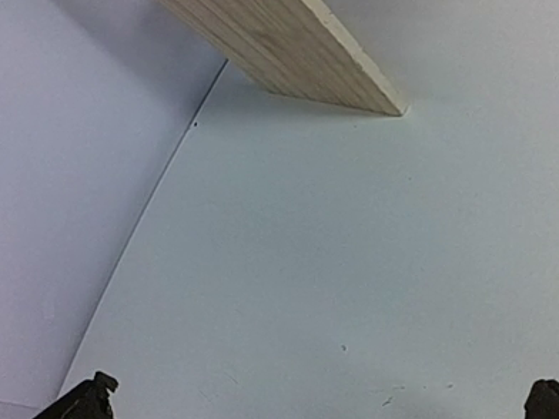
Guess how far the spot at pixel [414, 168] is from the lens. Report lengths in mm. 420 mm
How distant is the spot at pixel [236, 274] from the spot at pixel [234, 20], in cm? 25.6 cm
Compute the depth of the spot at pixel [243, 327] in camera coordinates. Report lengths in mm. 478 mm
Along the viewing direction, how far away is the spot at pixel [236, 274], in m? 0.510 m
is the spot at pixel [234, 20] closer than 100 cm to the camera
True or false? true
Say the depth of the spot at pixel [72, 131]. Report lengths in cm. 58.0 cm
